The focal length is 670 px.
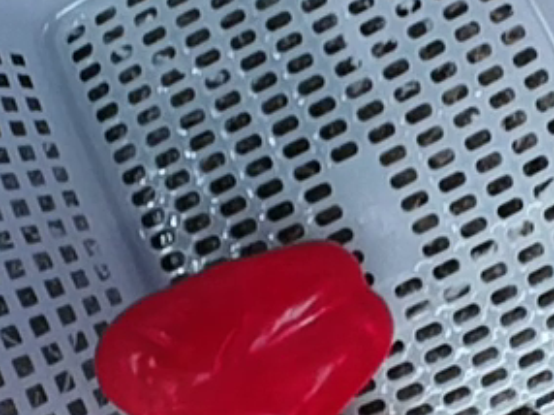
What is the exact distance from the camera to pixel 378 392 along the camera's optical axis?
250 millimetres

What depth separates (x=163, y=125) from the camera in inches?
10.21

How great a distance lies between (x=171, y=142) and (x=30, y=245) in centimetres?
7.0

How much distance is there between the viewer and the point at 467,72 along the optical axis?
0.242m

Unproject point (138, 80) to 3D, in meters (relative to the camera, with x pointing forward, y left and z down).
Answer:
(0.261, 0.056, -0.051)

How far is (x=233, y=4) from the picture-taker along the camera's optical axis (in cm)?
25.5

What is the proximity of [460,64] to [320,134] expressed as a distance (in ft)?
0.197

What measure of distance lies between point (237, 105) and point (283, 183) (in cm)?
3.5

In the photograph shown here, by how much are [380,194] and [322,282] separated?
0.183 feet

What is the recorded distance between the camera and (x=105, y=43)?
10.37 inches

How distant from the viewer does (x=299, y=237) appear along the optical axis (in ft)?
0.832

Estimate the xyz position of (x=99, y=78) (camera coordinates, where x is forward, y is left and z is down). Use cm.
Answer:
(26.3, 7.3, -5.2)

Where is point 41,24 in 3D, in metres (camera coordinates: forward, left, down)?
(0.259, 0.099, -0.076)

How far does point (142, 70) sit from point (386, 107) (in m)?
0.099

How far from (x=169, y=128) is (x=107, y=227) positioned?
0.047 m

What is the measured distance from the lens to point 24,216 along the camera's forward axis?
22.9cm

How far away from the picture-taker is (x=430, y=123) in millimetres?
245

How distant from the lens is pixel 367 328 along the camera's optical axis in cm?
20.7
